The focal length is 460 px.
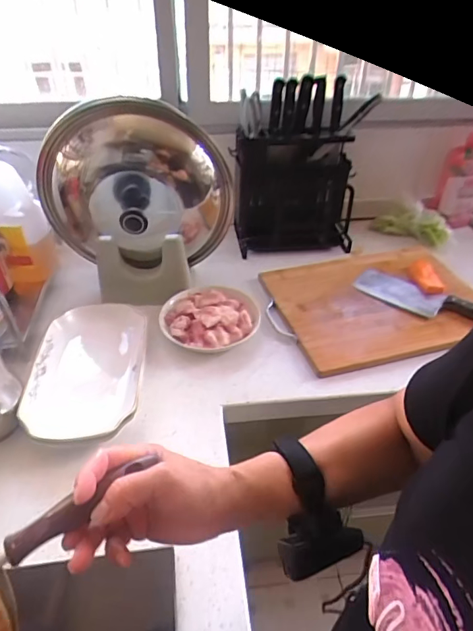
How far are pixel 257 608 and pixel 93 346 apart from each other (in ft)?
2.780

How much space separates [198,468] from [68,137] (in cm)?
67.1

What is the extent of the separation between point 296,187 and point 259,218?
0.106m

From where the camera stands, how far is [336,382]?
731 millimetres

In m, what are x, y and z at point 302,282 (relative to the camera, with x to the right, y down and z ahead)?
(0.131, -0.066, 0.912)

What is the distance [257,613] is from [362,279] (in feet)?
2.892

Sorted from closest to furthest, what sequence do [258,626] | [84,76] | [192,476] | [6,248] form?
1. [192,476]
2. [6,248]
3. [258,626]
4. [84,76]

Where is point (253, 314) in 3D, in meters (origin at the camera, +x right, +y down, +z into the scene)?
(0.033, -0.002, 0.859)

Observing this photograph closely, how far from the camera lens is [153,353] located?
2.464ft

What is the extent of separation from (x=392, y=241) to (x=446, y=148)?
0.249 metres

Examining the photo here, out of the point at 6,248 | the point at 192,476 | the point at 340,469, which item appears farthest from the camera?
the point at 6,248

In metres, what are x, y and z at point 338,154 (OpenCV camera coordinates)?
(0.210, -0.331, 0.938)

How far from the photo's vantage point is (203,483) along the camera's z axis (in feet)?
1.156

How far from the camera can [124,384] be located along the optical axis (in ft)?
2.327

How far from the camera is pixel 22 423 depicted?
62.4 cm

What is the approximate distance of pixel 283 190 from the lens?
996 mm

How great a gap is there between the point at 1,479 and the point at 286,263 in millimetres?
649

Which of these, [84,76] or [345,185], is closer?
[345,185]

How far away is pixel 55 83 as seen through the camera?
2.462 m

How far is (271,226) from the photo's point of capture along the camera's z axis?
40.90 inches

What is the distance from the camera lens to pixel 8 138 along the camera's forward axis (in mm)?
928

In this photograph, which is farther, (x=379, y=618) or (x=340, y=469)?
(x=340, y=469)
